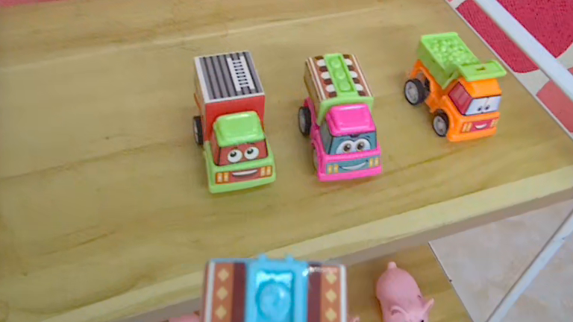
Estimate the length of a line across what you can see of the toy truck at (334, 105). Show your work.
Physical size ≈ 5.4 cm
Edge pixels: (326, 54), (346, 178)
Size in the image = √((346 − 326)² + (178 − 54)²) = 126 px
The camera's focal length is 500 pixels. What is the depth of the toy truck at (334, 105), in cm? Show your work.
Depth = focal length × physical size ÷ size in the image = 500 × 5.4 ÷ 126 = 21.4 cm
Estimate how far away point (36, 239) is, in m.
0.201
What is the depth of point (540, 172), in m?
0.242
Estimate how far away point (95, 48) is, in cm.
28.0
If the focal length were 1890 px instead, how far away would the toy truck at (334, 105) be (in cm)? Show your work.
Depth = focal length × physical size ÷ size in the image = 1890 × 5.4 ÷ 126 = 81.0 cm
